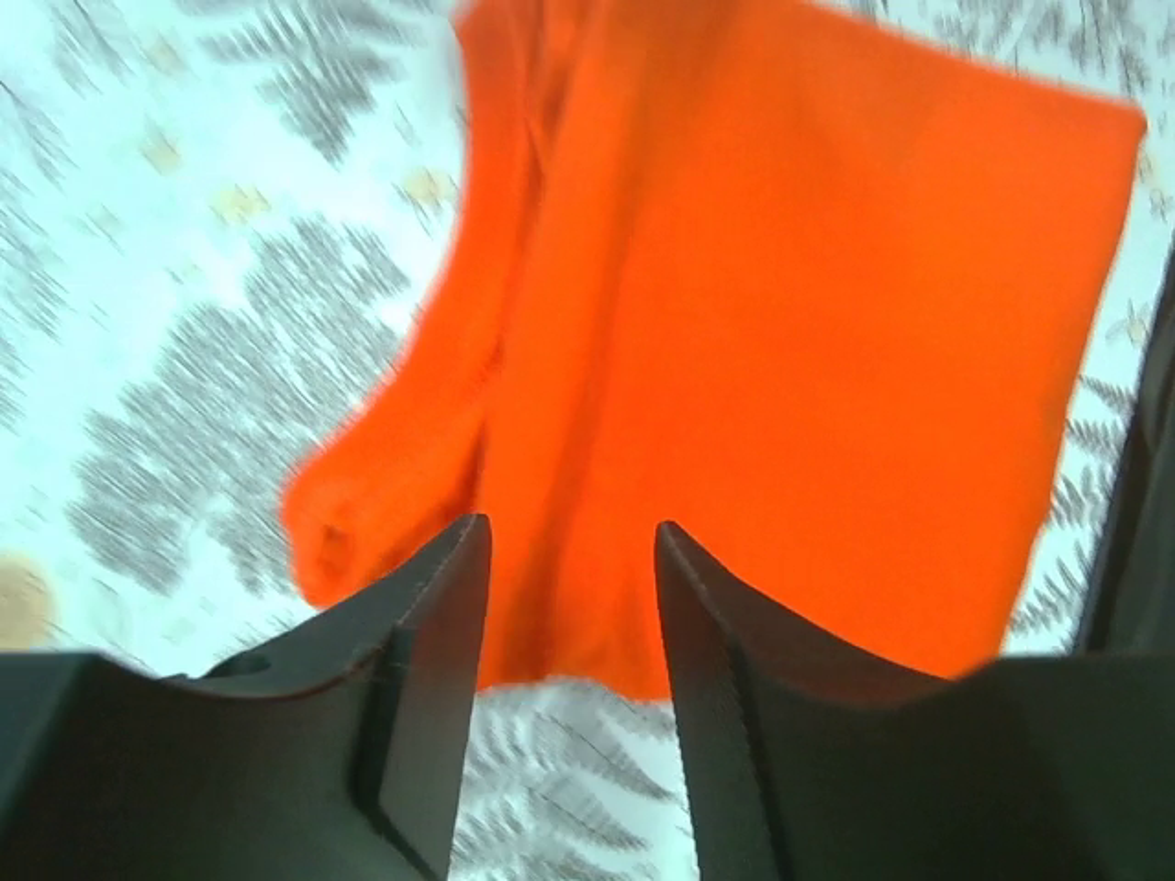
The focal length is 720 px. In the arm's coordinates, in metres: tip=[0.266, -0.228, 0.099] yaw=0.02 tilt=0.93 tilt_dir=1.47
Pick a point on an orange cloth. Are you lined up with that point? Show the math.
Orange cloth: pixel (768, 292)
Where the gripper would land if it went straight down: (536, 517)
Offset right in the picture ≈ 0.071 m
Offset up in the picture ≈ 0.069 m
Picture right, in the arm's axes = (cos(yaw), sin(yaw)) = (cos(0.02), sin(0.02)) = (1.000, 0.020)
Picture up, in the arm's axes = (-sin(yaw), cos(yaw)) = (-0.020, 1.000)
Move = offset right × picture right + offset up × picture up = 0.071 × (1.000, 0.020) + 0.069 × (-0.020, 1.000) = (0.070, 0.070) m
Target = tip + move = (0.266, -0.228) + (0.070, 0.070) = (0.336, -0.158) m
Distance to move = √(0.070² + 0.070²) = 0.099 m
Lined up (within 0.02 m)? 0.099 ≥ 0.02, so no
